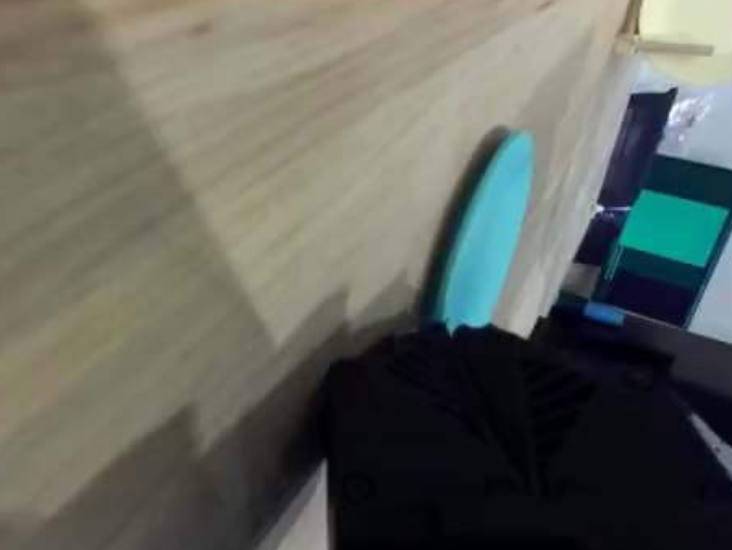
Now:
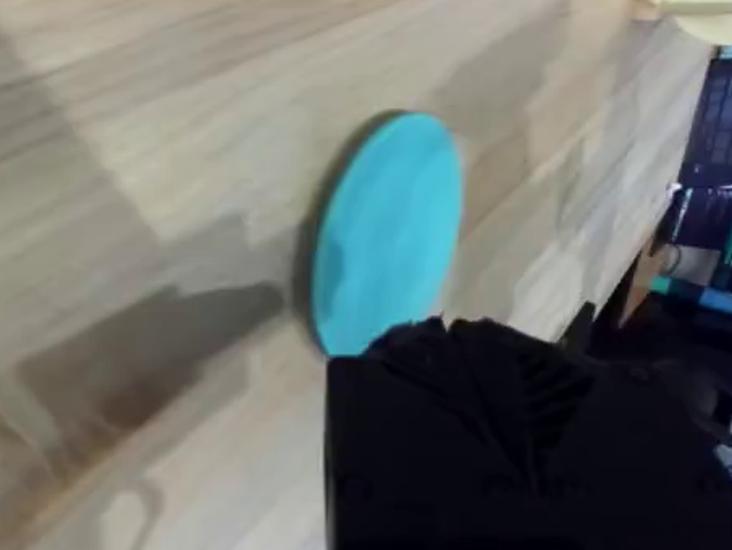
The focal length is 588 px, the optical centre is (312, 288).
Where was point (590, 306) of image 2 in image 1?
[541, 319]
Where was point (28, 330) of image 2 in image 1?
[261, 374]
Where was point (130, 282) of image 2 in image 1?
[332, 311]
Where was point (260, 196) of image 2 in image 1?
[421, 214]
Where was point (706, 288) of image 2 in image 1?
[589, 301]
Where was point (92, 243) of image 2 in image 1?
[320, 267]
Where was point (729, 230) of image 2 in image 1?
[608, 248]
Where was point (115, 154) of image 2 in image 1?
[353, 163]
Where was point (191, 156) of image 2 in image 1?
[394, 168]
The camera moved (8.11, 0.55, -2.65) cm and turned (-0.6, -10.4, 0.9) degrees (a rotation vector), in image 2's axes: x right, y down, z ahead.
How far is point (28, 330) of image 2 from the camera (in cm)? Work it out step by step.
Match in image 1: (261, 374)
Lens distortion: small
Without the rotation = (261, 374) rotated by (0.6, 10.4, -0.9) degrees = (369, 368)
Parallax in x = 369 − 28 = 341 px
Pixels from centre = 369 − 312 = 57 px
Depth = (focal length × move right − pixels from centre × move ahead) ÷ parallax = (588 × 8.11 − 57 × (-2.65)) ÷ 341 = (4768.68 − (-151.05)) ÷ 341 = 4919.73 ÷ 341 = 14.4 cm
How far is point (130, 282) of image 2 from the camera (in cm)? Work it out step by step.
Match in image 1: (332, 311)
Lens distortion: small
Without the rotation = (332, 311) rotated by (0.6, 10.4, -0.9) degrees = (441, 304)
Parallax in x = 441 − 130 = 311 px
Pixels from centre = 441 − 312 = 129 px
Depth = (focal length × move right − pixels from centre × move ahead) ÷ parallax = (588 × 8.11 − 129 × (-2.65)) ÷ 311 = (4768.68 − (-341.85)) ÷ 311 = 5110.53 ÷ 311 = 16.4 cm
